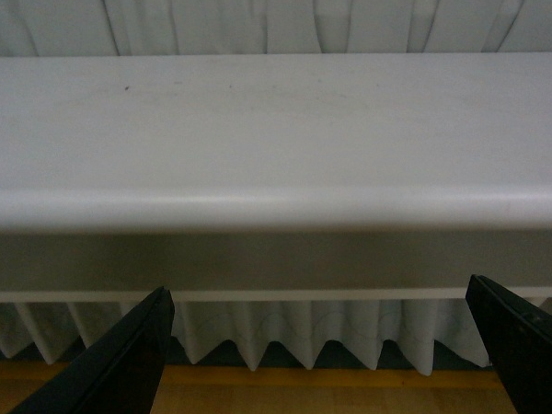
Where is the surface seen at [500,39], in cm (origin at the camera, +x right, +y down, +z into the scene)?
(34.0, -25.4, 54.9)

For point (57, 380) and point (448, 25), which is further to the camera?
point (448, 25)

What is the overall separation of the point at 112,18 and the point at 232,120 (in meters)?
0.320

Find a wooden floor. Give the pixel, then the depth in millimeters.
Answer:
(302, 396), 838 millimeters

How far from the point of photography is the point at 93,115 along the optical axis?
37.8 cm

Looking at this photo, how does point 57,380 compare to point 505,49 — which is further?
point 505,49

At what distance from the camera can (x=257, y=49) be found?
0.558 m

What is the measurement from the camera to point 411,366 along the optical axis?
88.4cm

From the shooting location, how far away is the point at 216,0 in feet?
1.675

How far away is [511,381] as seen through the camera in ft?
0.274

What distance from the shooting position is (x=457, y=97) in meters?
0.409

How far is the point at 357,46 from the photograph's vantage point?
1.860 feet

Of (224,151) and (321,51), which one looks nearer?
(224,151)

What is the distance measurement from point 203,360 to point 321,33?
2.503 feet

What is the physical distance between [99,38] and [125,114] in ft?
0.788

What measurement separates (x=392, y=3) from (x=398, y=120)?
0.266m

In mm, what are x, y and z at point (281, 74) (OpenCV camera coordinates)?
(7, -173, 479)

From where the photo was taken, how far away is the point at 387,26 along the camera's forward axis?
53.9 centimetres
